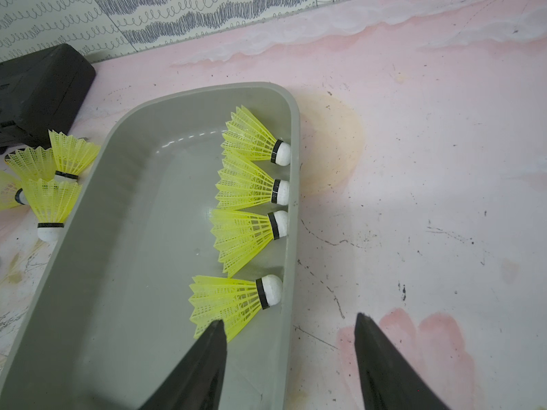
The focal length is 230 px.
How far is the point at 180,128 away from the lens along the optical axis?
0.336 metres

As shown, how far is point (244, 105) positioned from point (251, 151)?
0.065 m

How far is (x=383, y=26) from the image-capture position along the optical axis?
0.326 m

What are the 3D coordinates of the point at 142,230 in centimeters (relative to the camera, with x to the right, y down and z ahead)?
(-17.0, 3.0, 31.1)

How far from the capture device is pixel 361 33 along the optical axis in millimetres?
333

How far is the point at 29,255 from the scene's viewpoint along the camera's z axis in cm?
36.0

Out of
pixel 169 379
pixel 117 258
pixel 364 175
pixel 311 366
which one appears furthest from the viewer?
pixel 117 258

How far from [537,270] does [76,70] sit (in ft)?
2.407

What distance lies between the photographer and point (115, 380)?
0.814 feet

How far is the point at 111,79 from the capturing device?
19.32 inches

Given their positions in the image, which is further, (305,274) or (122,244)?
(122,244)

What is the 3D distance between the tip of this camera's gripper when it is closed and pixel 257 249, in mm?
136

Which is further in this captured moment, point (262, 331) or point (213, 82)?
point (213, 82)

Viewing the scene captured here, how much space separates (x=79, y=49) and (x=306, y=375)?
75.4 cm

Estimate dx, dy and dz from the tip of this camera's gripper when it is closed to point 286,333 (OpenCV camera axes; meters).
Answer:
(0.002, 0.033, 0.063)

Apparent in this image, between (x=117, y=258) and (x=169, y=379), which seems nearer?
(x=169, y=379)

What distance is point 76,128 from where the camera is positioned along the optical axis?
1.493ft

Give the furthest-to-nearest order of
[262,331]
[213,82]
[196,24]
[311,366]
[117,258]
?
[196,24] → [213,82] → [117,258] → [262,331] → [311,366]

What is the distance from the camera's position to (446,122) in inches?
9.58

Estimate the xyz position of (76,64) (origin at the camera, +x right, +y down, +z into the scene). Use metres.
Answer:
(-0.385, -0.258, 0.471)

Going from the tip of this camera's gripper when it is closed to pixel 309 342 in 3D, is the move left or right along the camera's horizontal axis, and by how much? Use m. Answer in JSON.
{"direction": "right", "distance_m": 0.027}

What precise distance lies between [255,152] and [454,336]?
9.58 inches

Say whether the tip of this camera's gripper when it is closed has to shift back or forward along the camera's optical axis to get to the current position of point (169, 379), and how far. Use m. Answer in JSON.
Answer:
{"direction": "back", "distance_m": 0.027}

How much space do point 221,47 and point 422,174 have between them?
0.396 meters

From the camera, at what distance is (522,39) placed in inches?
9.93

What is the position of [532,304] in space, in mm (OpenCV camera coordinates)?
(205, 73, 169)

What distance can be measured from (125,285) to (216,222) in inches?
6.28
